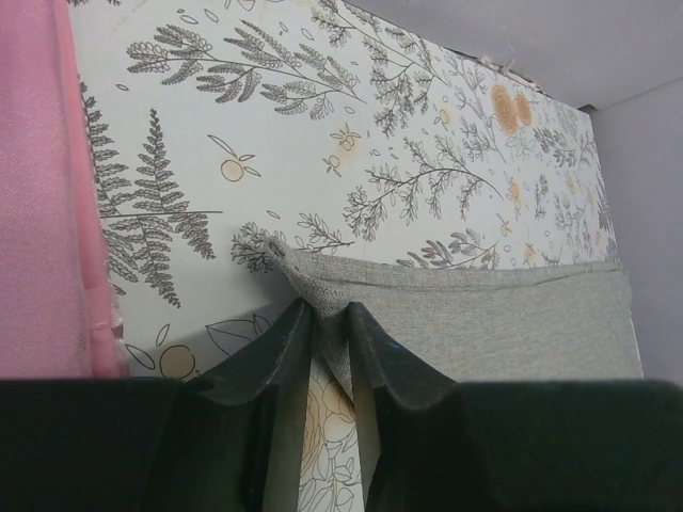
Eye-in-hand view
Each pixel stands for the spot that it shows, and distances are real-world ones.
point 109,397 ↔ point 197,49 distance	14 cm.
point 27,341 camera distance	9 cm.
distance from camera to point 152,369	12 cm.
